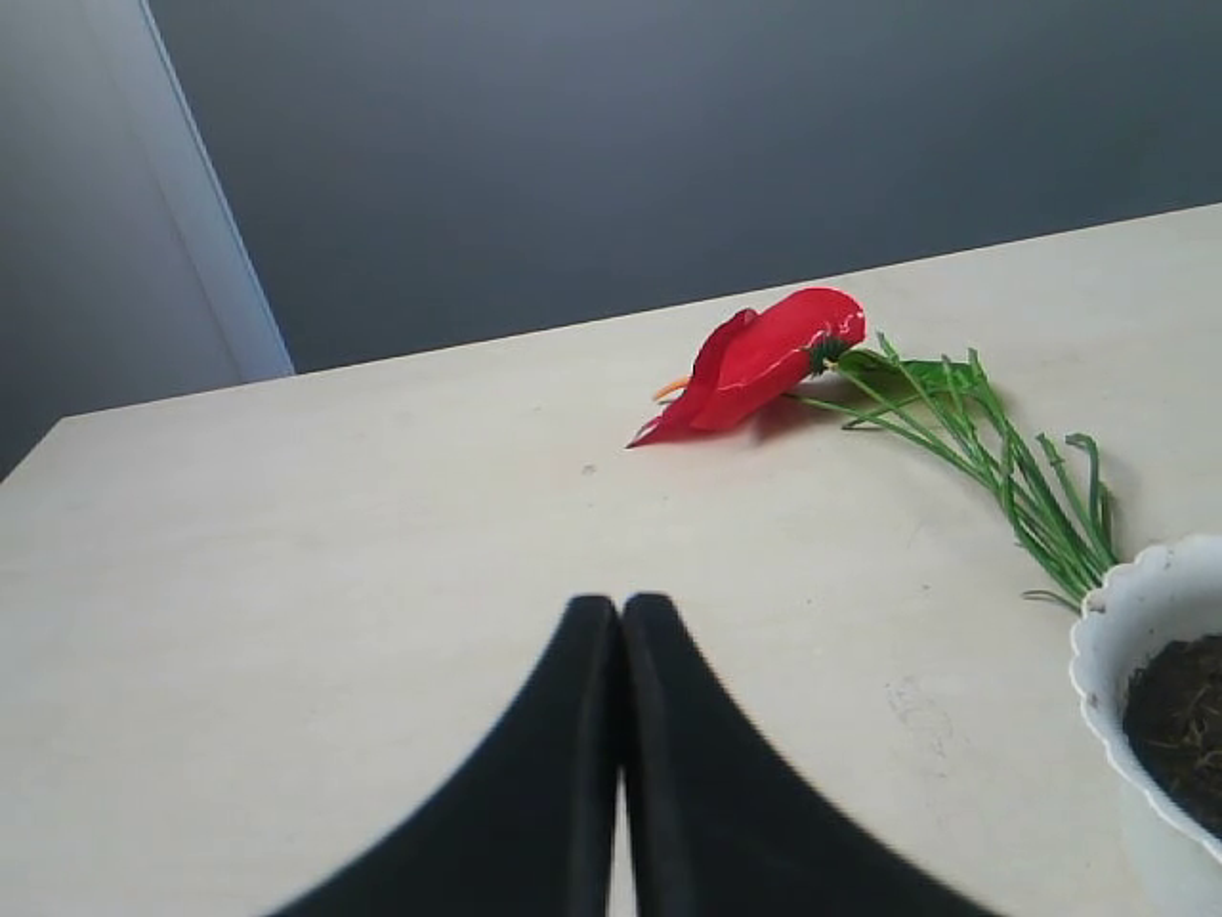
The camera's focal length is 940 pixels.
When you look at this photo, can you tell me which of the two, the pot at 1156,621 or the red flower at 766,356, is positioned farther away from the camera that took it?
The red flower is the farther one.

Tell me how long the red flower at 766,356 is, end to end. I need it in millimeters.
Around 157 millimeters long.

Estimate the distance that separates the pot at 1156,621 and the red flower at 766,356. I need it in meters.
Straight line: 0.270 meters.

